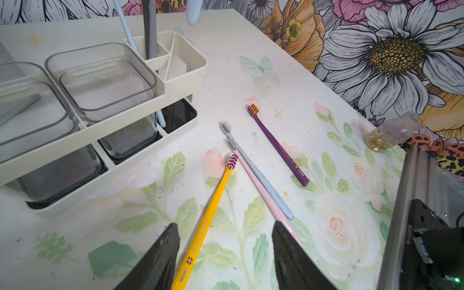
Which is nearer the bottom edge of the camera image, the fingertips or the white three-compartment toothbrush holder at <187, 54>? the fingertips
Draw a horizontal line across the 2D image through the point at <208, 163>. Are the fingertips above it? no
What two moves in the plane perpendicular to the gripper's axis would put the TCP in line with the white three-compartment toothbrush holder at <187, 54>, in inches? 2.2 to the left; 3.4 up
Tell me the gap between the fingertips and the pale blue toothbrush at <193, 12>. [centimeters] 19.3
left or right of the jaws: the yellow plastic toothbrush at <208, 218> left
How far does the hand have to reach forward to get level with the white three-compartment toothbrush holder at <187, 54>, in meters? 0.190
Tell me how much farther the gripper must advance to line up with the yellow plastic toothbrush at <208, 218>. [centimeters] 8.5
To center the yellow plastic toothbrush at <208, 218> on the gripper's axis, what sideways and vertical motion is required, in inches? 1.0 to the left; 3.7 down
